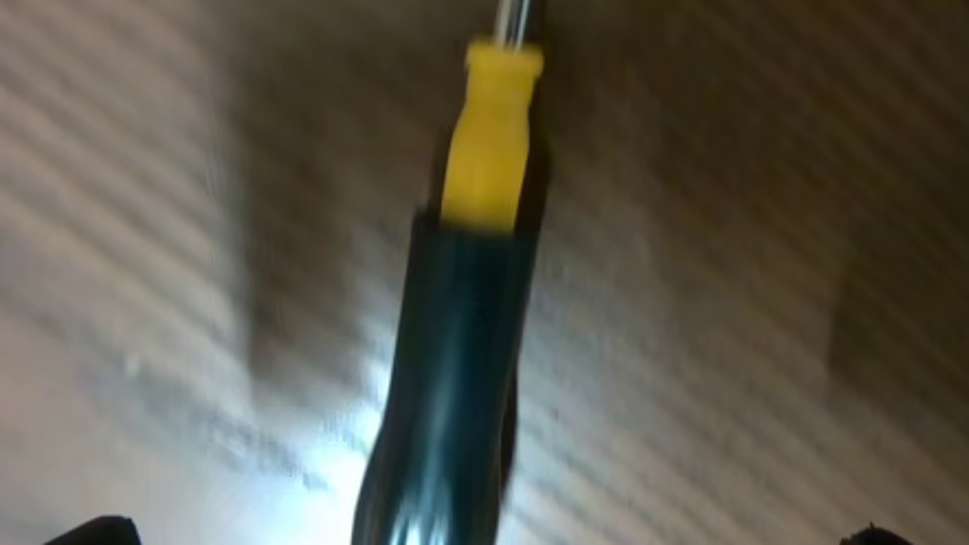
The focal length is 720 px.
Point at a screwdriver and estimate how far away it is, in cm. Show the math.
Pixel: (455, 379)
Edge pixels: (404, 276), (527, 300)
Span in pixels = √((527 - 404)² + (300 - 276)²) = 125 px
Actual span ≈ 1.9 cm
Depth = focal length × actual span / span in pixels = 720 × 1.9 / 125 = 10.9 cm
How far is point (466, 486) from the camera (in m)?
0.108
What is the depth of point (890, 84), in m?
0.103
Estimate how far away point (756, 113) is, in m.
0.105
